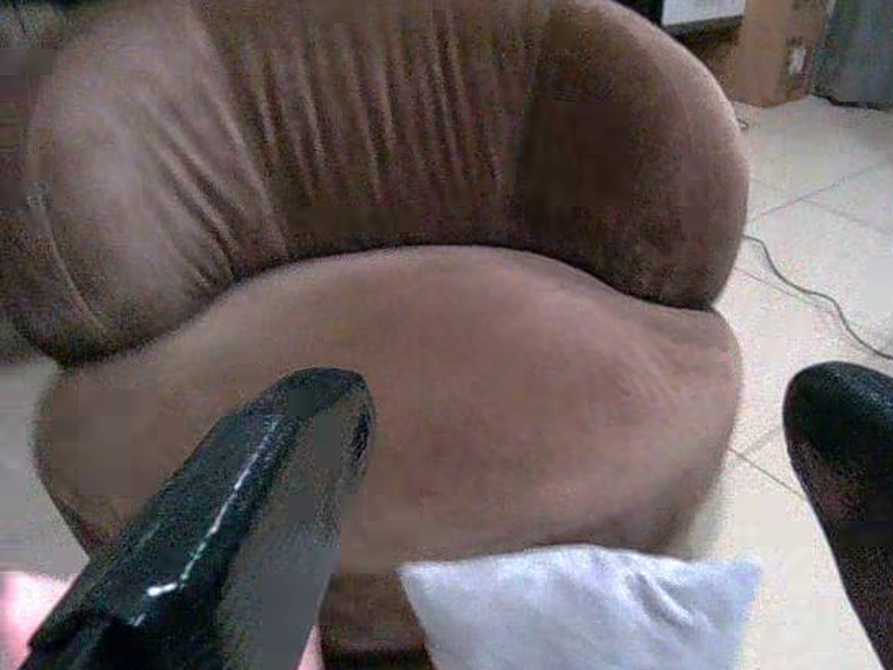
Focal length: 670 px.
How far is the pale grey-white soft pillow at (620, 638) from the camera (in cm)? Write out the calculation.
Actual size ≈ 24.9 cm
Endpoints: (426, 638), (741, 638)
Size in pixels = 741 − 426 = 315 px
Depth = focal length × actual size / size in pixels = 670 × 24.9 / 315 = 53.0 cm
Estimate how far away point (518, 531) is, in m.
0.595
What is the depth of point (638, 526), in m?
0.673
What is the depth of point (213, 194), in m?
0.839
